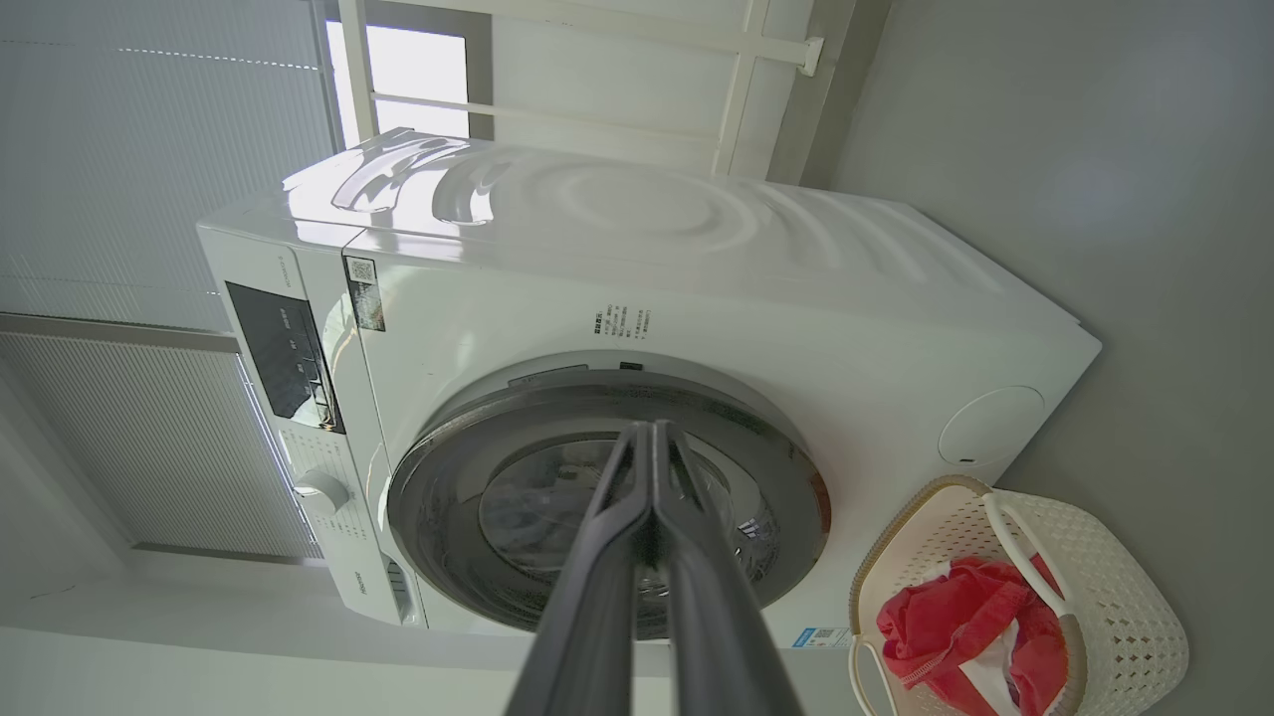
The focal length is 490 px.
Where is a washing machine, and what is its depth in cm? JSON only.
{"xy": [502, 299], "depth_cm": 40.6}
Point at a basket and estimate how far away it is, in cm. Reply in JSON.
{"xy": [966, 520], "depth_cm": 49.5}
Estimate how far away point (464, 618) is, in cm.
67.5
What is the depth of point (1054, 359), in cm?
42.9
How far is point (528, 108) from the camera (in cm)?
115.5
